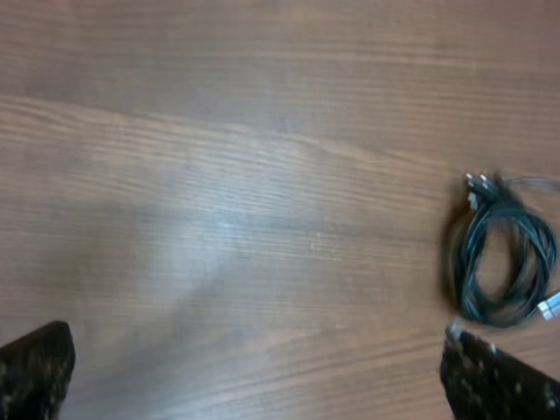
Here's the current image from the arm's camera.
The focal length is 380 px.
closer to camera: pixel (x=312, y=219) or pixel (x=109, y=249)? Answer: pixel (x=109, y=249)
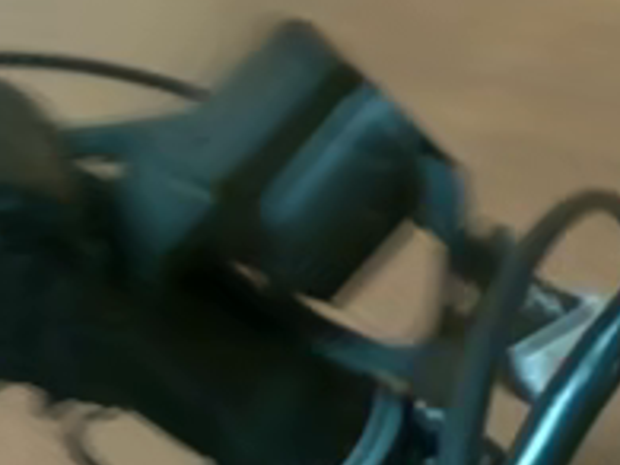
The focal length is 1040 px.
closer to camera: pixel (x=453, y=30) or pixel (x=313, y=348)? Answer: pixel (x=313, y=348)
